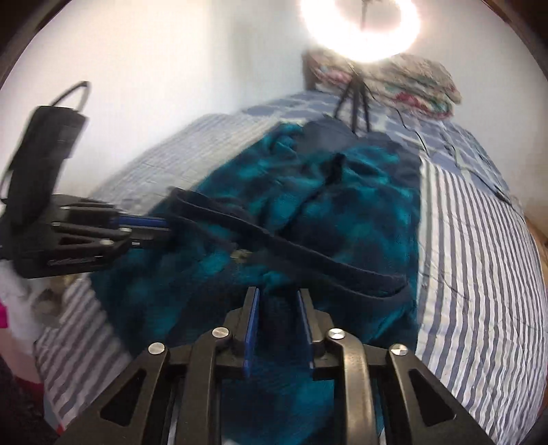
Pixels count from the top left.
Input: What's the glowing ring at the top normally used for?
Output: Lighting for photos or video
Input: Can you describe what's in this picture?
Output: A dark teal garment is spread on a bed with striped sheets, with black gripper fingers in front, another black gripper device at the left, and a lit ring light behind.
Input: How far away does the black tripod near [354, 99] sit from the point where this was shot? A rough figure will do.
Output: 0.40 m
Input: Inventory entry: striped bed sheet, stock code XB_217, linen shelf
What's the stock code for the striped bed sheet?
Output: XB_217
